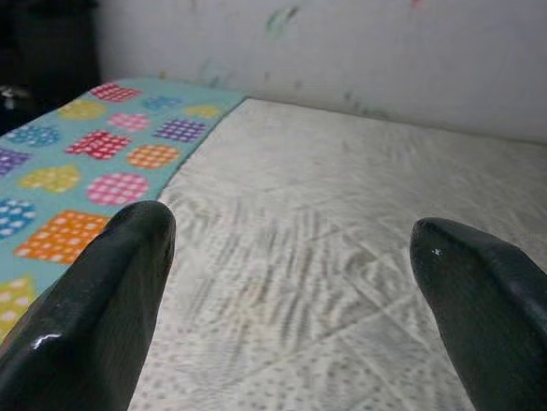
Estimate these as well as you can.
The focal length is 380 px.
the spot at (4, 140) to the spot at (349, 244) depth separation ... 0.215 m
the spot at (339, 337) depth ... 0.547 m
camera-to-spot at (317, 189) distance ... 0.894 m
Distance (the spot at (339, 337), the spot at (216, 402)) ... 0.194 m
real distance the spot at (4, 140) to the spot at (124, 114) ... 0.318 m
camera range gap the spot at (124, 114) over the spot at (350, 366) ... 0.627 m
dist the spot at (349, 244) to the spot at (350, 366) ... 0.265 m
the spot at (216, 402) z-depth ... 0.453 m
